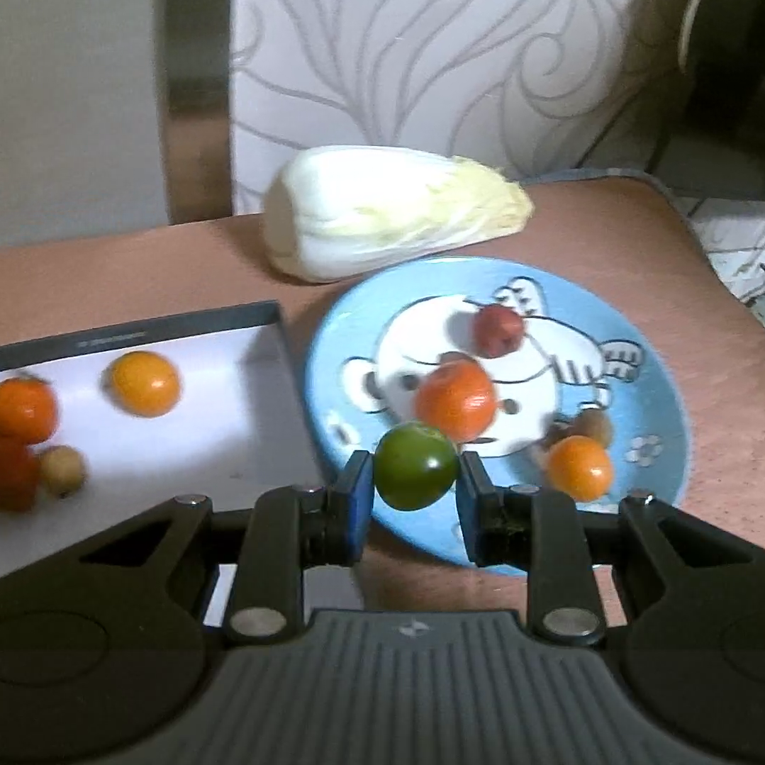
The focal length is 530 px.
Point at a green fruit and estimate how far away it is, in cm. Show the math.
Pixel: (415, 478)
Opposite edges: (416, 422), (416, 510)
Span in the image = 510 - 422 = 88 px
Real span ~ 2.4 cm
Distance from the camera = focal length * real span / span in the image = 530 * 2.4 / 88 = 14.5 cm
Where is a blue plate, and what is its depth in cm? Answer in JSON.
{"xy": [644, 350], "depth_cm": 29.2}
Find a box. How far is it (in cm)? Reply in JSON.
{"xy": [191, 442], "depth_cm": 23.4}
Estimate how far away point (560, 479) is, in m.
0.237
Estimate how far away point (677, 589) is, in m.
0.063
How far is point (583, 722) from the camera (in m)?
0.043
